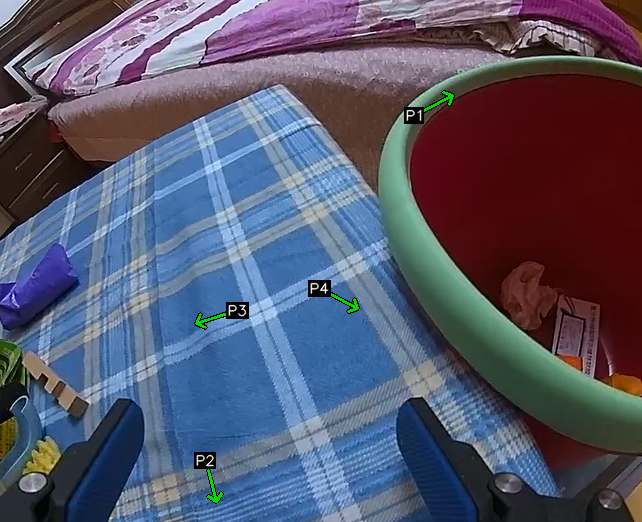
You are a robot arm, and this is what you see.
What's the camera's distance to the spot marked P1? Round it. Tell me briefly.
Close to 9 inches.

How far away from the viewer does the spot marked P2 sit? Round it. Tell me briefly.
Maybe 5 inches.

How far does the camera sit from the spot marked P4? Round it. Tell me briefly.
7 inches from the camera.

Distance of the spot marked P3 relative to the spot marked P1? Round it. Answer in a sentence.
I'd say 8 inches.

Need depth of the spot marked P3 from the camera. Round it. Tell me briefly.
Looks like 7 inches.

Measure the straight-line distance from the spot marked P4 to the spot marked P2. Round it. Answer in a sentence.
The distance is about 4 inches.

